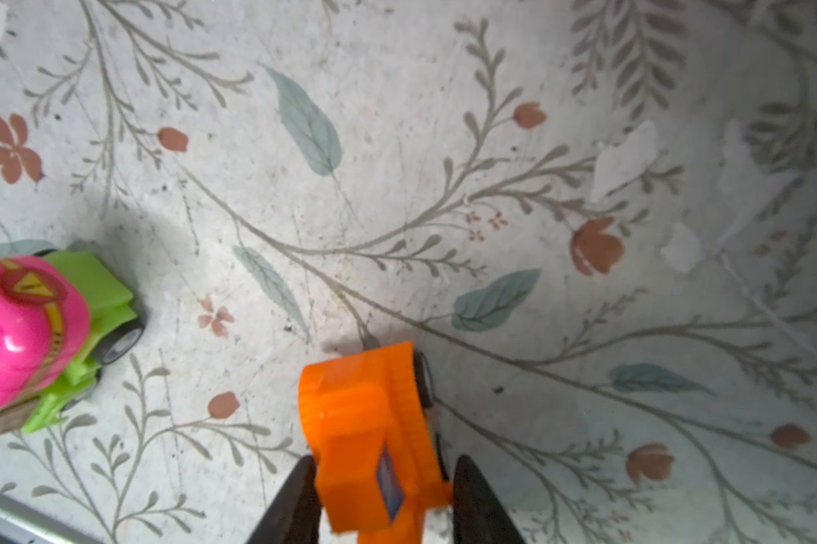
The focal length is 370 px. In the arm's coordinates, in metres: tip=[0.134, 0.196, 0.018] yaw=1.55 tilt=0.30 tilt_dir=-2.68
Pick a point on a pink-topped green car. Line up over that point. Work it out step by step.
Pink-topped green car: pixel (20, 324)
Going straight down, the gripper lands at: (388, 443)
Error right in the image: about -0.073 m
Error up in the image: about 0.041 m
Image right, in the arm's axes = (cos(yaw), sin(yaw)) = (cos(1.55), sin(1.55)) = (0.021, 1.000)
Image up, in the arm's axes = (-sin(yaw), cos(yaw)) = (-1.000, 0.021)
Move = error right * image right + error up * image up = -0.073 * (0.021, 1.000) + 0.041 * (-1.000, 0.021) = (-0.043, -0.072) m
Goal = tip + move = (0.134, 0.196) + (-0.043, -0.072) = (0.091, 0.124) m
Length of the move = sqrt((-0.043)^2 + (-0.072)^2) = 0.084 m
Already lined up (within 0.02 m)? 0.084 >= 0.02, so no
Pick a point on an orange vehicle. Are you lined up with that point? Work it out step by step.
Orange vehicle: pixel (366, 398)
Going straight down, the gripper lands at: (388, 443)
Error right in the image: about -0.002 m
Error up in the image: about 0.027 m
Image right, in the arm's axes = (cos(yaw), sin(yaw)) = (cos(1.55), sin(1.55)) = (0.021, 1.000)
Image up, in the arm's axes = (-sin(yaw), cos(yaw)) = (-1.000, 0.021)
Move = error right * image right + error up * image up = -0.002 * (0.021, 1.000) + 0.027 * (-1.000, 0.021) = (-0.027, -0.001) m
Goal = tip + move = (0.134, 0.196) + (-0.027, -0.001) = (0.107, 0.195) m
Length of the move = sqrt((-0.027)^2 + (-0.001)^2) = 0.027 m
Lined up (within 0.02 m)? 0.027 >= 0.02, so no
